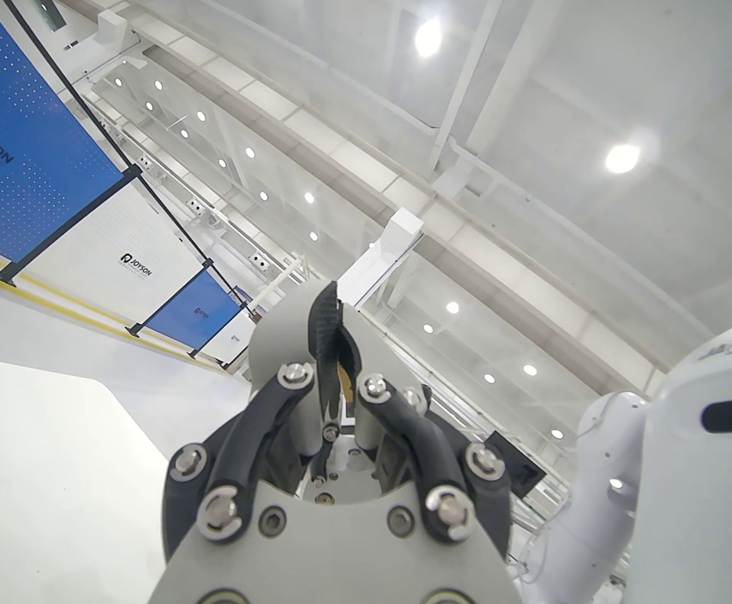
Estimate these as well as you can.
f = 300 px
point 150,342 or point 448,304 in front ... point 150,342
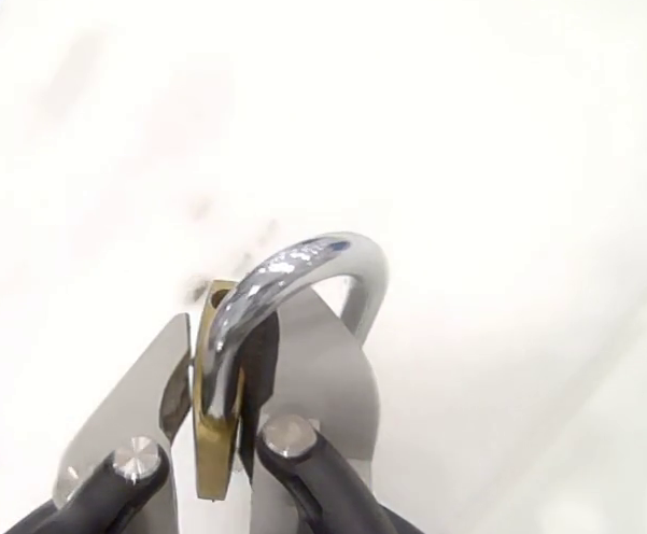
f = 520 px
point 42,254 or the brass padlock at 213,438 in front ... brass padlock at 213,438
